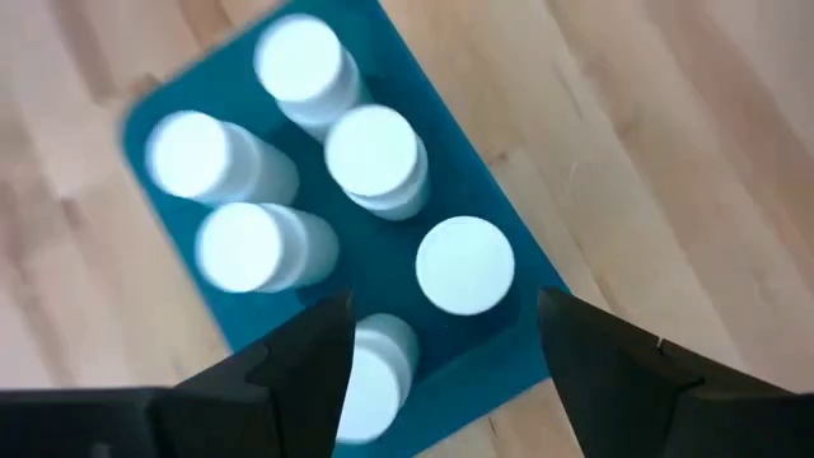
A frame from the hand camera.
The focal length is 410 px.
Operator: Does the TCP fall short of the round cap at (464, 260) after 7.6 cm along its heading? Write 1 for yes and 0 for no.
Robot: 0
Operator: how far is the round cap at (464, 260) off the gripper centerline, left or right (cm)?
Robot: 0.9 cm right
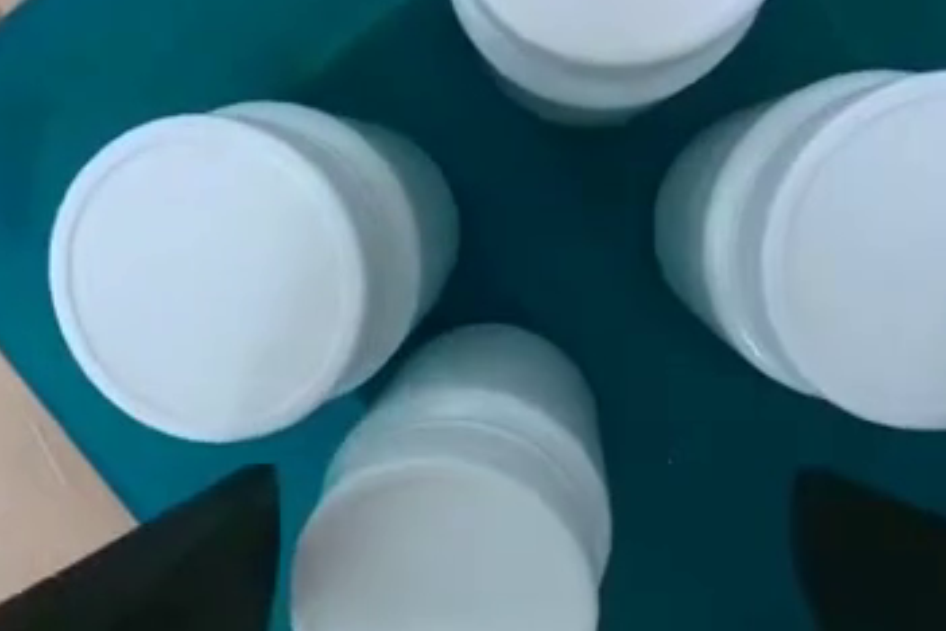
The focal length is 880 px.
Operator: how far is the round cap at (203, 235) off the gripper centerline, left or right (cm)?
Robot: 3.7 cm left
